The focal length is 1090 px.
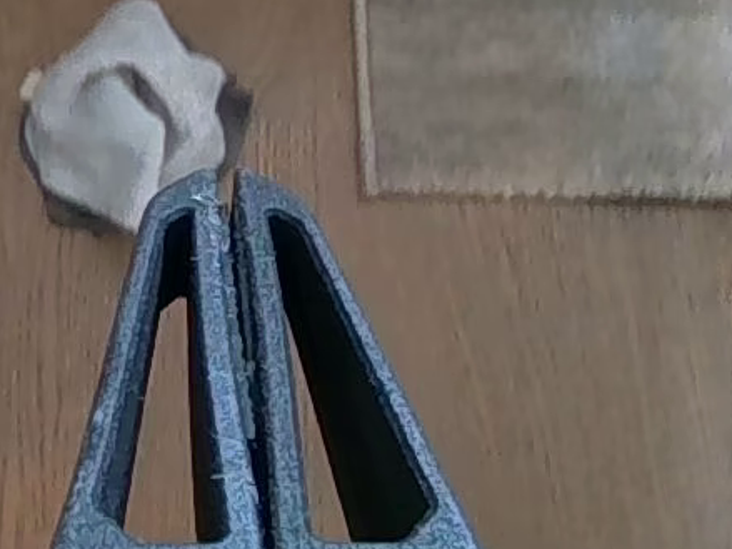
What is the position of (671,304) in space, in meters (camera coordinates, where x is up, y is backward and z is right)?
(-0.019, -0.744, 0.185)

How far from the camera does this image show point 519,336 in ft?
2.36

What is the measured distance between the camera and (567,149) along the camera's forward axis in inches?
29.11

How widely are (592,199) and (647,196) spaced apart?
1.38 inches

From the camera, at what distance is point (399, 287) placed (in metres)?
0.71

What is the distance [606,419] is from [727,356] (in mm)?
89

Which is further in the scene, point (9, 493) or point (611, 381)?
point (611, 381)

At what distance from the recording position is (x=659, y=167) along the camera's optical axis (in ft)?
2.46

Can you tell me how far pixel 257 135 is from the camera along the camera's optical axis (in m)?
0.71

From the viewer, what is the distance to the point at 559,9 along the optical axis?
2.488 feet

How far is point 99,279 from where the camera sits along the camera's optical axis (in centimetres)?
66.4

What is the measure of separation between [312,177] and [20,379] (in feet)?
0.74

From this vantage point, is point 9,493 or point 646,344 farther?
point 646,344

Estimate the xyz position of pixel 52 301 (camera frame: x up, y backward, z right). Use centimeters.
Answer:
(-1.7, -65.5, -19.5)

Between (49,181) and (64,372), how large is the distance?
0.390ft

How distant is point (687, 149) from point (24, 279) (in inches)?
17.02

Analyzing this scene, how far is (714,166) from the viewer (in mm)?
758

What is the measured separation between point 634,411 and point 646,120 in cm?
18.6

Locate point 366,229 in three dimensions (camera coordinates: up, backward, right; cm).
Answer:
(2.8, -71.0, -0.4)

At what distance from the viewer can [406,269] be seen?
2.333 ft
